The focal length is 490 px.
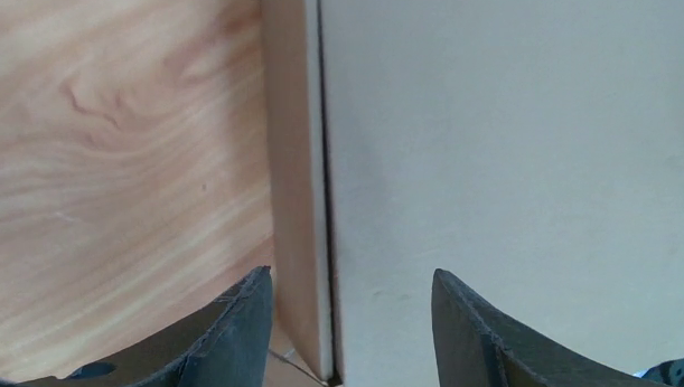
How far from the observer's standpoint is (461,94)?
0.637 feet

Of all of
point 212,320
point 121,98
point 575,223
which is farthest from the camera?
point 575,223

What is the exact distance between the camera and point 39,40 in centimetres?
19.4

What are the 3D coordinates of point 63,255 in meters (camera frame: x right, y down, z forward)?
(-0.119, 0.027, 0.208)

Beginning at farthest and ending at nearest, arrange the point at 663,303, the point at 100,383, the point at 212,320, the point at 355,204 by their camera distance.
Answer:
the point at 663,303 → the point at 355,204 → the point at 212,320 → the point at 100,383

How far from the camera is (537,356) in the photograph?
8.0 centimetres

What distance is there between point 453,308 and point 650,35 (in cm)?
20.4

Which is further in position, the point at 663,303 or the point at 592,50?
the point at 663,303

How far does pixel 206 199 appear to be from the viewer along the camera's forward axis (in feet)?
0.75

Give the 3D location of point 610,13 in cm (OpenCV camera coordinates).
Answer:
(12.4, -8.3, 22.4)

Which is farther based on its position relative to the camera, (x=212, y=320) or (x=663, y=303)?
(x=663, y=303)

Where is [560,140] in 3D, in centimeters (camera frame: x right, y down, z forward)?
(10.0, -2.4, 22.0)

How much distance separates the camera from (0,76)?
0.627ft

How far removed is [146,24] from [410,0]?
0.11 meters

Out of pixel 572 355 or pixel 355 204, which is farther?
pixel 355 204

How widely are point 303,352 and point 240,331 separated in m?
0.11

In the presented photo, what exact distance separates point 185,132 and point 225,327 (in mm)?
145

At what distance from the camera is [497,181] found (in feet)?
0.68

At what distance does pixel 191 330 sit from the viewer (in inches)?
3.65

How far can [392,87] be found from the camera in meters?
0.18

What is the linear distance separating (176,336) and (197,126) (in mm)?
147

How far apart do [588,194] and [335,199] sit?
13.3 cm

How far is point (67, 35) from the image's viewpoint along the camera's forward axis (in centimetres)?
19.8
